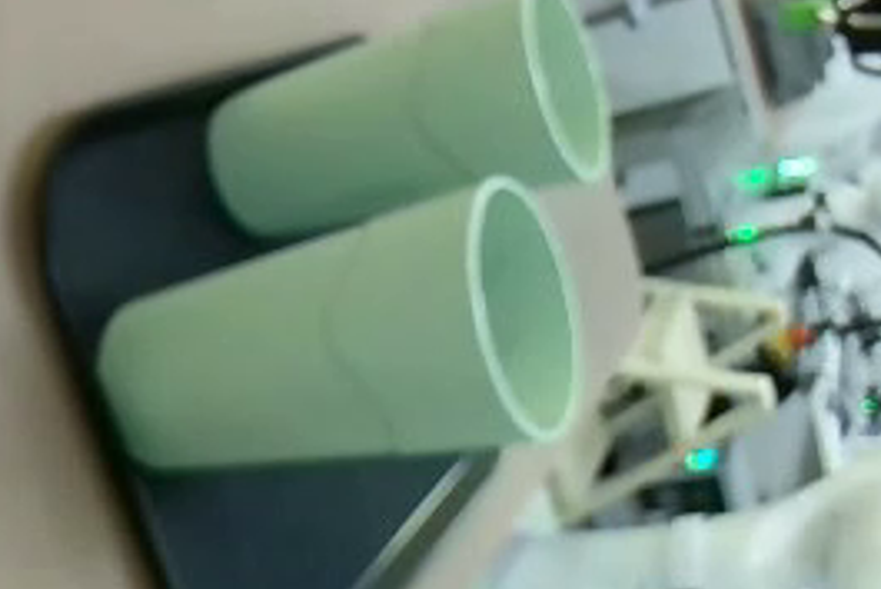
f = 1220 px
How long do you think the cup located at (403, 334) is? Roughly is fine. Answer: 172 millimeters.
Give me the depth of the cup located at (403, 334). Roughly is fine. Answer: 369 millimeters.
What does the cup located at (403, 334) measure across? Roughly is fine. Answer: 72 millimeters.
